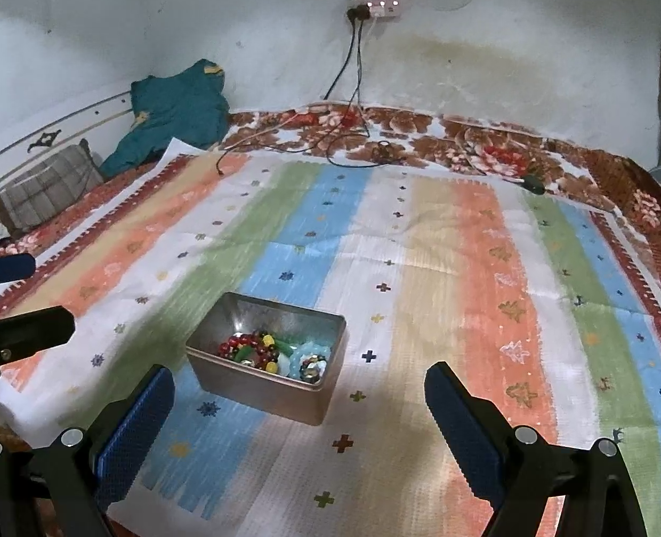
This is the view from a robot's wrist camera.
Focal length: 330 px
Which of these two is further from the camera: the striped cloth at (466,280), point (110,336)?

The striped cloth at (466,280) is further.

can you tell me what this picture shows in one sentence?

a robot gripper's two padded fingers reach over a colorful striped cloth with a metal container of beads and other small items on it, with cushions and cables further back.

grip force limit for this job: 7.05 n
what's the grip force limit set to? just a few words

7.05 n

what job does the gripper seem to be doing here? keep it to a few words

probably handling the container of beads

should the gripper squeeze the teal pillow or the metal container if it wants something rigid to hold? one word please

container

Let me check the distance from point (110,336) to point (404,184). Roughly is fine.

66 centimetres

